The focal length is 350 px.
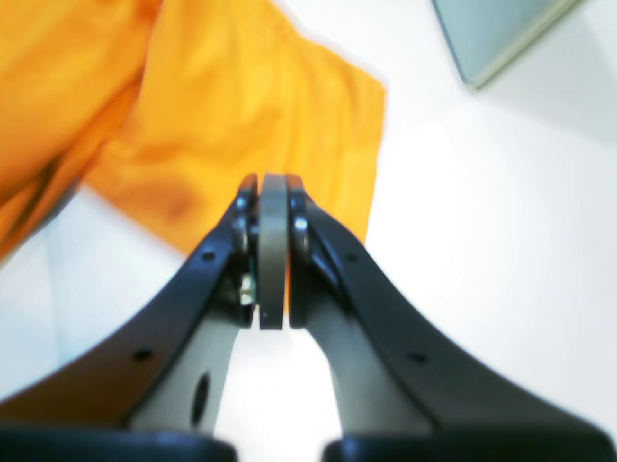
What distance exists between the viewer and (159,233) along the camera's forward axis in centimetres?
20.5

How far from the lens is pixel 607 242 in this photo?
11.79 inches

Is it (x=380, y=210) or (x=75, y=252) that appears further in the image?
(x=380, y=210)

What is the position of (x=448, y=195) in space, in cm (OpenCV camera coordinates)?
(10.2, -2.6, 27.0)

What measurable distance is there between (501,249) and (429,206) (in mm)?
63

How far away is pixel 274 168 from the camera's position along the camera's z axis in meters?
0.233

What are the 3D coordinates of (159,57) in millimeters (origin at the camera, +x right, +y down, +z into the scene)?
(-89, -103, 202)

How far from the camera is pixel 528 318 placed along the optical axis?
0.261 m

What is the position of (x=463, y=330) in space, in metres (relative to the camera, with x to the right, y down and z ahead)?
(0.103, 0.067, 0.245)

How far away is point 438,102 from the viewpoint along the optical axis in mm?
291

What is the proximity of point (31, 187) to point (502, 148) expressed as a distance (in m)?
0.331

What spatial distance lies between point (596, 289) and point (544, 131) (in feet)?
0.440

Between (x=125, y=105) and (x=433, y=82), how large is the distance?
0.235 meters

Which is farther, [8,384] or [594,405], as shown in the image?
[594,405]

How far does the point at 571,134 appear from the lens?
0.322 meters

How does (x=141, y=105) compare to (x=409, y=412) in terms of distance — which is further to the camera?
(x=141, y=105)

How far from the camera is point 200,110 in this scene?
212mm

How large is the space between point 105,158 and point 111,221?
39 mm

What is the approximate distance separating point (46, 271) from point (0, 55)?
0.119 meters

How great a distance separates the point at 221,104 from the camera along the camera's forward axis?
8.55 inches

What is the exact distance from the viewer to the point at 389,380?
0.056 m

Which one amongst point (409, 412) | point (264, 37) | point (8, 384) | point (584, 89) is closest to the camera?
point (409, 412)

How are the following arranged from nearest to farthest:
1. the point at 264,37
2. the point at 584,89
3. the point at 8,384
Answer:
the point at 8,384
the point at 264,37
the point at 584,89
